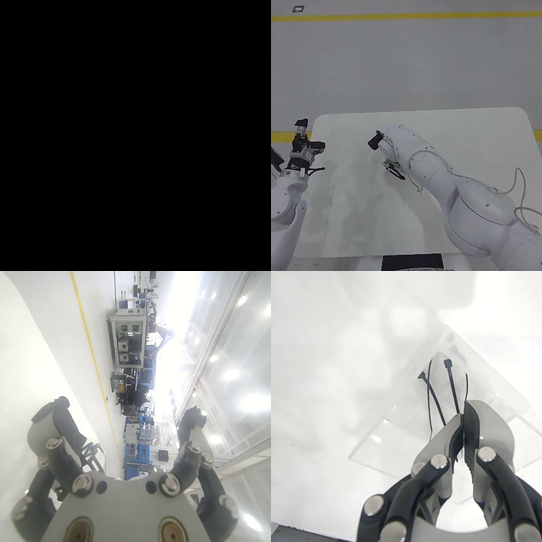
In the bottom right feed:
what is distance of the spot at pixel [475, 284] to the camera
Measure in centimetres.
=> 8.9 centimetres.
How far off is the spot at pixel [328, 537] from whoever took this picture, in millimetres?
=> 696 millimetres.
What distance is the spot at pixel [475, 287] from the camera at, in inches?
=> 3.5 inches.
